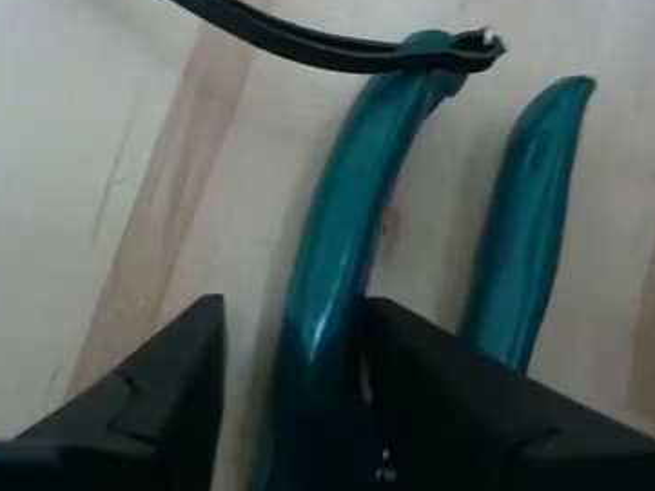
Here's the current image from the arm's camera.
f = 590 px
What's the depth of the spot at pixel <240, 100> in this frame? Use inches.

5 in

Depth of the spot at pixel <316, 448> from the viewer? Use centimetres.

10 cm

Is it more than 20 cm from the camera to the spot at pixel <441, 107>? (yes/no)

No

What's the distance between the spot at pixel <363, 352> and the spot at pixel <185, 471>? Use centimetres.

4 cm

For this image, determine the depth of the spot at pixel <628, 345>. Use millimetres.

136 mm

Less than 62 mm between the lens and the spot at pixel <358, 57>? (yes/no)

No

